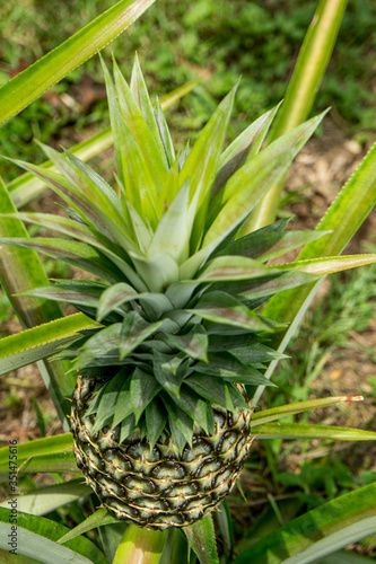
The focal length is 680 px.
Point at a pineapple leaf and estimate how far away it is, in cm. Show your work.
Position in the image: (131, 160)
Opposite edges: (103, 63), (152, 225)
Apparent span = √((152 − 103)² + (225 − 63)²) = 169 px
Real span ≈ 10.0 cm
Distance from the camera = focal length × real span ÷ apparent span = 680 × 10.0 ÷ 169 = 40.2 cm
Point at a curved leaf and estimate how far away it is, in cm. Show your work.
Position in the image: (298, 408)
Opposite edges: (252, 419), (360, 396)
Apparent span = √((360 − 252)² + (419 − 396)²) = 110 px
Real span ≈ 8.0 cm
Distance from the camera = focal length × real span ÷ apparent span = 680 × 8.0 ÷ 110 = 49.5 cm
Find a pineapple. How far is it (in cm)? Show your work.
Position in the image: (168, 303)
Opposite edges: (138, 63), (158, 527)
Apparent span = √((158 − 138)² + (527 − 63)²) = 464 px
Real span ≈ 29.1 cm
Distance from the camera = focal length × real span ÷ apparent span = 680 × 29.1 ÷ 464 = 42.6 cm
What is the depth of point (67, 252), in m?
0.424
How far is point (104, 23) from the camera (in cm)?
50.7
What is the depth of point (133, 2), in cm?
50.4
